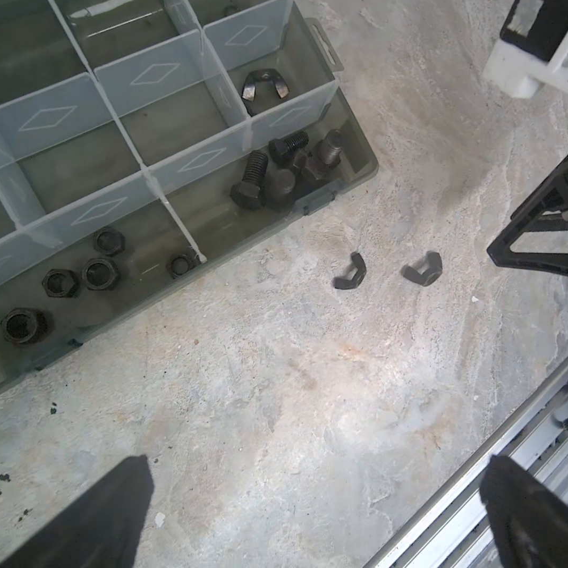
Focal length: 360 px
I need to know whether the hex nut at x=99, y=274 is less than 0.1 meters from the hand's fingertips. nope
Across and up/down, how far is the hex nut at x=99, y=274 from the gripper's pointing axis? left: 0.155 meters; down: 0.030 meters
